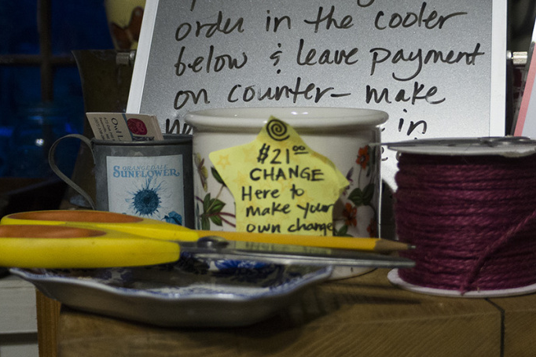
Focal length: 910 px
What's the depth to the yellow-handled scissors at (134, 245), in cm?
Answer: I'd say 41.2 cm.
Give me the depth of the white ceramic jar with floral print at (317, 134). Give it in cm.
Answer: The depth is 46.5 cm.
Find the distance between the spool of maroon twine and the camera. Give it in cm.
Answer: Somewhere near 44.7 cm.
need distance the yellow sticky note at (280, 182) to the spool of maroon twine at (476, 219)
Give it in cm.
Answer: ~10.1 cm
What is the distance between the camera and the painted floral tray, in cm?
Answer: I'd estimate 41.5 cm.
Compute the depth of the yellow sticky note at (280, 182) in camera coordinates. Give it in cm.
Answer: About 46.3 cm.
